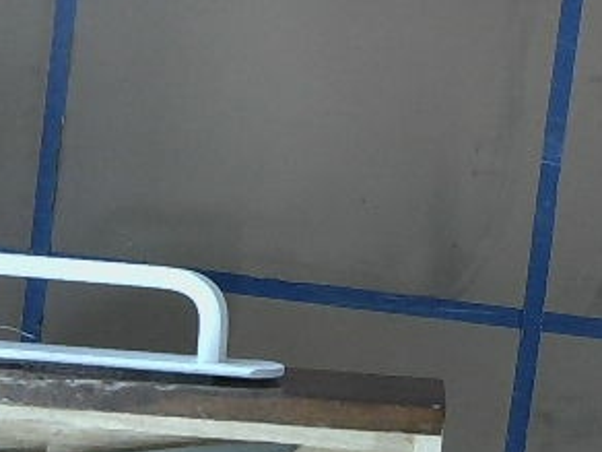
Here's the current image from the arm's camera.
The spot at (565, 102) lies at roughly 45 cm from the camera.
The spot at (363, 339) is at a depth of 47 cm.
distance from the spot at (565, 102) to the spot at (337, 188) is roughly 12 cm
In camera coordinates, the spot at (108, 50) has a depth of 49 cm.
